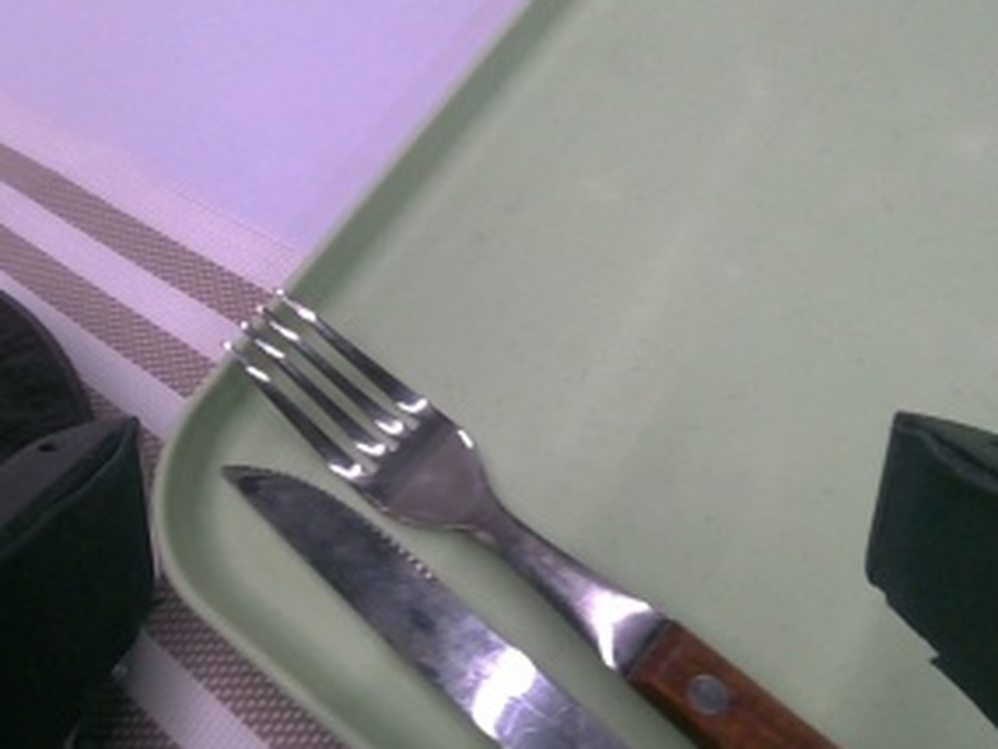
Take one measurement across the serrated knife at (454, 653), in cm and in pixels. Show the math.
Actual size: about 1.4 cm
Edges: (431, 681), (481, 623)
Apparent size = sqrt((481 - 431)^2 + (681 - 623)^2) = 77 px
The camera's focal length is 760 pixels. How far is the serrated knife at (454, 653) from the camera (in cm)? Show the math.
Depth = focal length * actual size / apparent size = 760 * 1.4 / 77 = 13.8 cm
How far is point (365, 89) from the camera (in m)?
0.221
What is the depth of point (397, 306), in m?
0.181
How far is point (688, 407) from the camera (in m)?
0.155
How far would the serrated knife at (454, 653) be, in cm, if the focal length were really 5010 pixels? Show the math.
Depth = focal length * actual size / apparent size = 5010 * 1.4 / 77 = 91.1 cm
